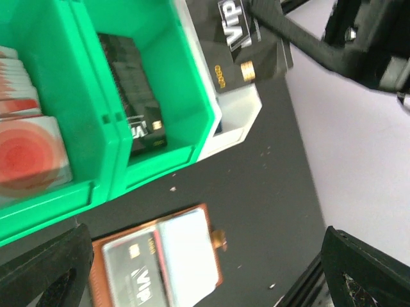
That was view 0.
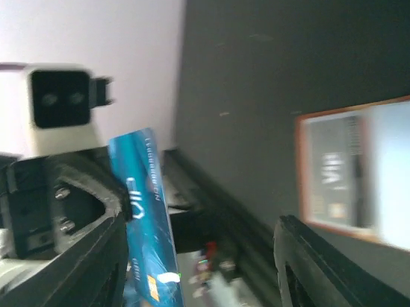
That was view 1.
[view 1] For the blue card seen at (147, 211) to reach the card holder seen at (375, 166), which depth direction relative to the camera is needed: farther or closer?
Farther.
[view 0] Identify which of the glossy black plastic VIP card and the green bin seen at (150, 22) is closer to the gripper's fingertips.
The glossy black plastic VIP card.
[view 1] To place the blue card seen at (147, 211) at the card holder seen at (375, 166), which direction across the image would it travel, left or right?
Right.
